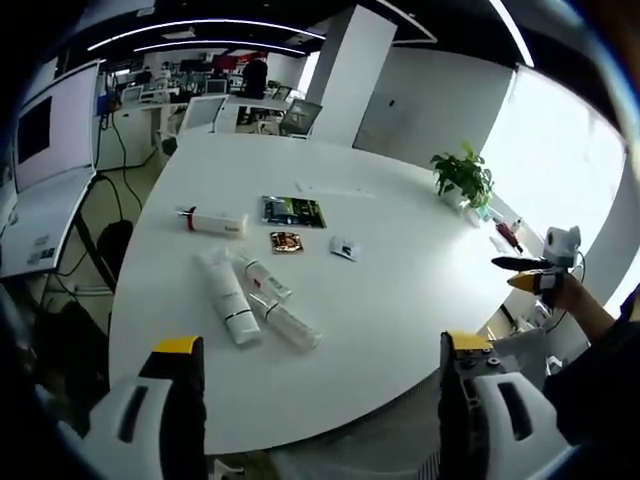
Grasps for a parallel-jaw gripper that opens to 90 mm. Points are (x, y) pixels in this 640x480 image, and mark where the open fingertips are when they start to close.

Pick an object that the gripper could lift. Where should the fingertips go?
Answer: [[208, 299], [246, 289]]

